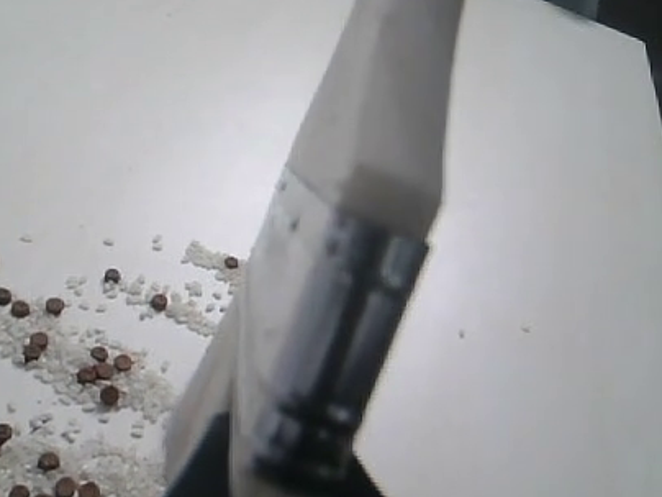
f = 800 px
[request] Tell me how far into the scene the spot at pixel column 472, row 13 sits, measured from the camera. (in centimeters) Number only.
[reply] 76.8
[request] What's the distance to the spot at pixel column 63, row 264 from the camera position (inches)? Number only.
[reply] 14.3
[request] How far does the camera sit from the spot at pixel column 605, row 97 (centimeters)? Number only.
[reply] 72.2
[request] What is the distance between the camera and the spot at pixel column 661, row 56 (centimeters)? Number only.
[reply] 90.0
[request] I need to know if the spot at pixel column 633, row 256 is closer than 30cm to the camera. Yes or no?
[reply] No
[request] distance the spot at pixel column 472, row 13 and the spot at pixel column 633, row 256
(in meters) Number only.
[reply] 0.327
